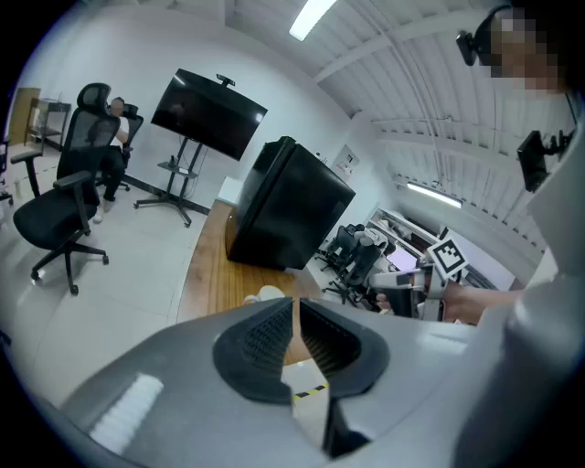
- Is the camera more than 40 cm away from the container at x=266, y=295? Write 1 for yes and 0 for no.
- 0
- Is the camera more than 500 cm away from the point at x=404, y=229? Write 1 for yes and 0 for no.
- 0
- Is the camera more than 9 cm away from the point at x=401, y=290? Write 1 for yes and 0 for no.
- 1
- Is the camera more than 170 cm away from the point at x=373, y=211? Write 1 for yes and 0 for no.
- 1
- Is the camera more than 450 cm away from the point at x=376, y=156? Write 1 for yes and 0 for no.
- 0
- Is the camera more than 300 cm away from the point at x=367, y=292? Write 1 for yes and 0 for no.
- 0
